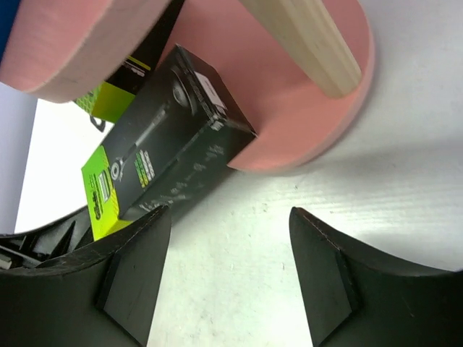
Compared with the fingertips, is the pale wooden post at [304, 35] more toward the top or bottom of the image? Top.
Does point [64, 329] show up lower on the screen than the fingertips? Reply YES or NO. YES.
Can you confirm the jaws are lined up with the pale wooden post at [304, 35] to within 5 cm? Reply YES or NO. NO.
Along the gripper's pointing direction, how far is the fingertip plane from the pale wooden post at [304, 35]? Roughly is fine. 7 cm.
